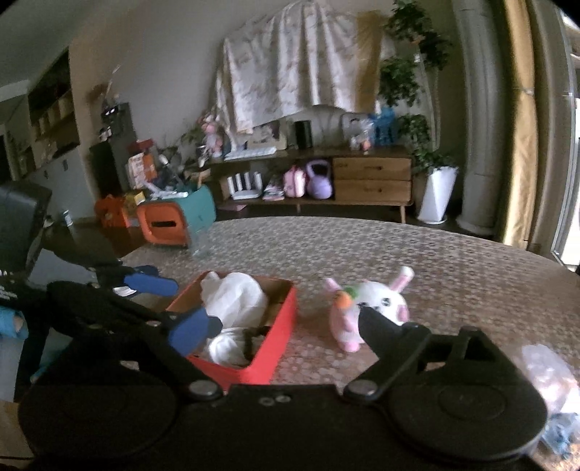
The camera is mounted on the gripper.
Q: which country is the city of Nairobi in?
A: Nairobi is in Kenya.
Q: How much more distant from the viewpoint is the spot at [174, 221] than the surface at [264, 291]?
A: 0.21 m
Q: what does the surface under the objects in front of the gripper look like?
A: It's a grey-brown surface with a light floral pattern.
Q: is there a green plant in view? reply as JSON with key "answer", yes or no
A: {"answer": "yes"}
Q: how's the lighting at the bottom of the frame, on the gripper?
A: dark, mostly in shadow
